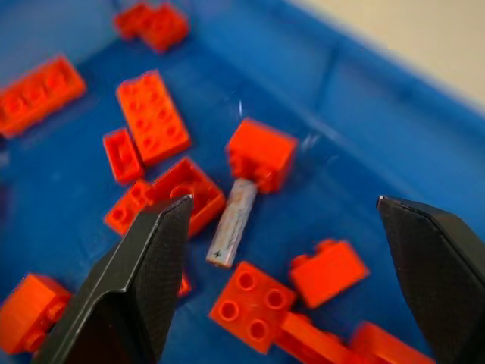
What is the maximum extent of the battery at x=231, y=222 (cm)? 4.9 cm end to end.
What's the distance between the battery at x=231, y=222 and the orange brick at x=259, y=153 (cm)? ~3.9 cm
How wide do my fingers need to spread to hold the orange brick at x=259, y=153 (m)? Just about 0.038 m.
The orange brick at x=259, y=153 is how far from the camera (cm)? The depth is 15.4 cm.
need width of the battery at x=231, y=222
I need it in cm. 1.3 cm wide.
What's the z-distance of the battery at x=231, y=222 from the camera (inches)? Close to 6.2 in.
